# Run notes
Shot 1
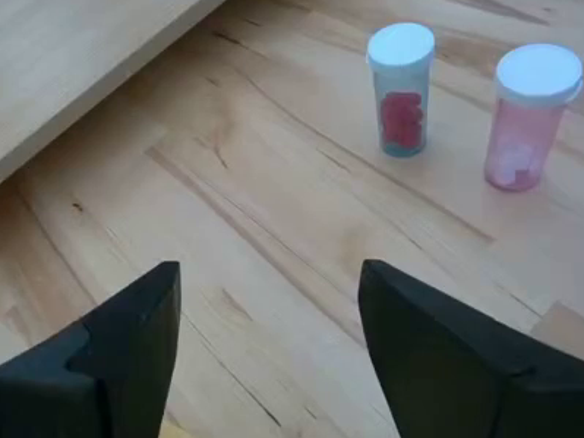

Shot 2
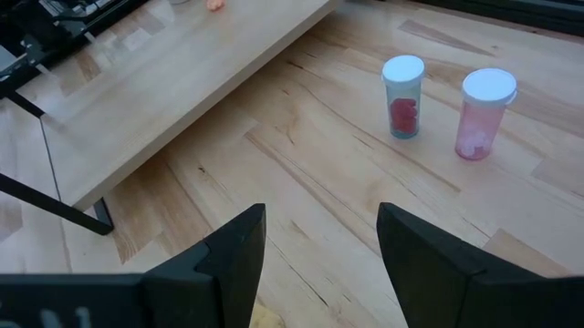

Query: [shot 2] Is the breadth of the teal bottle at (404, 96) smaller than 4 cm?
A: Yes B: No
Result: A
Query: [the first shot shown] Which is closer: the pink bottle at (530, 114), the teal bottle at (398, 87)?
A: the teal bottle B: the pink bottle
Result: B
